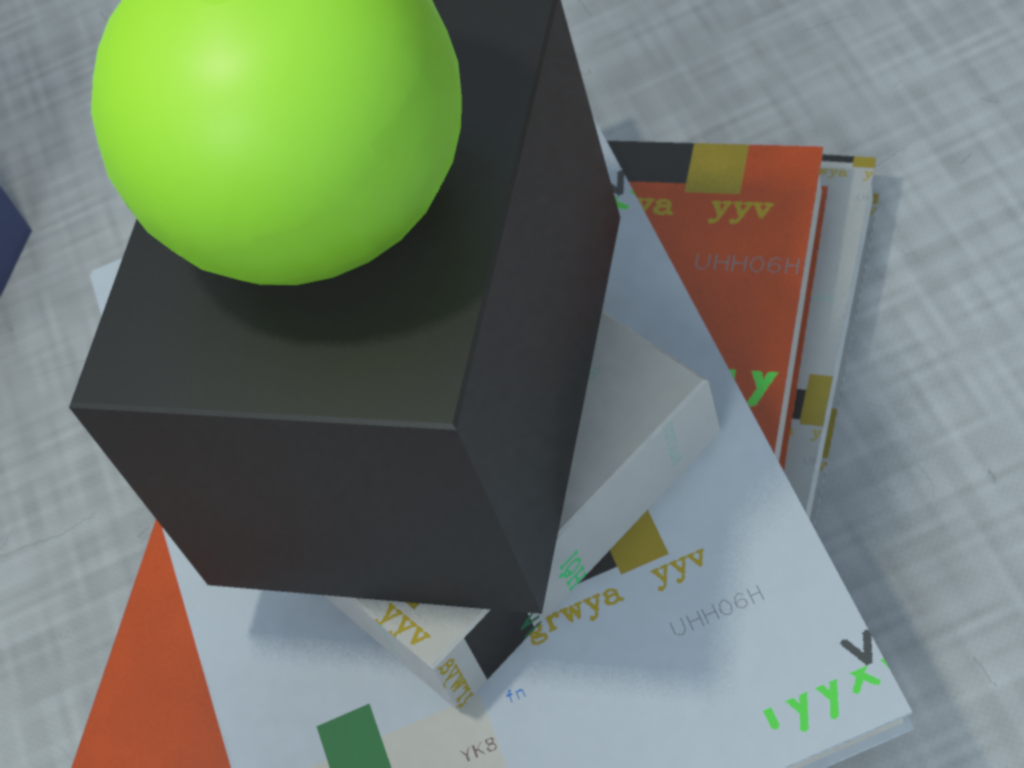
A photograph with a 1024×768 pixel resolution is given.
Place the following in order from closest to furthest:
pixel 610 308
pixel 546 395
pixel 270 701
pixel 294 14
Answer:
pixel 294 14, pixel 546 395, pixel 270 701, pixel 610 308

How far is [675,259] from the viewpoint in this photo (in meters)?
0.495

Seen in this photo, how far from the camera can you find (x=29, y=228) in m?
0.598

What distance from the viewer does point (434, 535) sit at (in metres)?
0.384

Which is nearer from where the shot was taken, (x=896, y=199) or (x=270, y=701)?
(x=270, y=701)

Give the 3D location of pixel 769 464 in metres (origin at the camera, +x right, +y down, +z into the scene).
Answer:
(0.061, 0.019, 0.445)

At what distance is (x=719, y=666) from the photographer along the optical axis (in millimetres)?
420

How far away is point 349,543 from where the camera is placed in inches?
15.56

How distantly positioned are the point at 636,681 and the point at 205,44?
179 millimetres

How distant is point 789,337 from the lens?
47.4 cm

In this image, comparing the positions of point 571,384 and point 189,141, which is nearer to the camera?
point 189,141

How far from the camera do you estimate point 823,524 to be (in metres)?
0.484

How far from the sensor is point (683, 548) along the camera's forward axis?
43.8 centimetres

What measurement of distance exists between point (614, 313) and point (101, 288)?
14.6 cm

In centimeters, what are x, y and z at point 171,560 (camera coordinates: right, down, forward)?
(-8.7, 4.5, 47.8)

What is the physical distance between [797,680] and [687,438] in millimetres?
63

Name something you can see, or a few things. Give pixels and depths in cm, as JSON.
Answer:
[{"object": "box", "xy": [385, 363], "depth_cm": 35.4}]

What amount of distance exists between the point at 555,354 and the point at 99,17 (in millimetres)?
307
